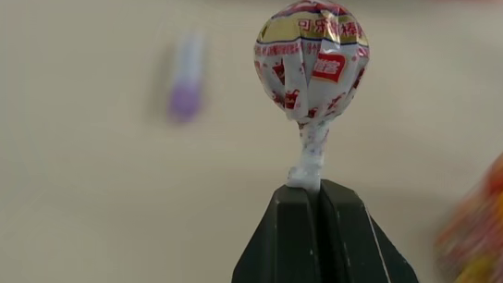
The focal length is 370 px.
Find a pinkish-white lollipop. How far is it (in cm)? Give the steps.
Position in the image: (312, 57)
Edge pixels: (258, 73), (346, 107)
Span in the image = √((346 - 258)² + (107 - 73)²) = 94 px
Actual span ≈ 2.5 cm
Depth = focal length × actual span / span in the image = 370 × 2.5 / 94 = 9.8 cm
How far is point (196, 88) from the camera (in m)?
0.324
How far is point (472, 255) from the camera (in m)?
0.218
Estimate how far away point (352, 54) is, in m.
0.091
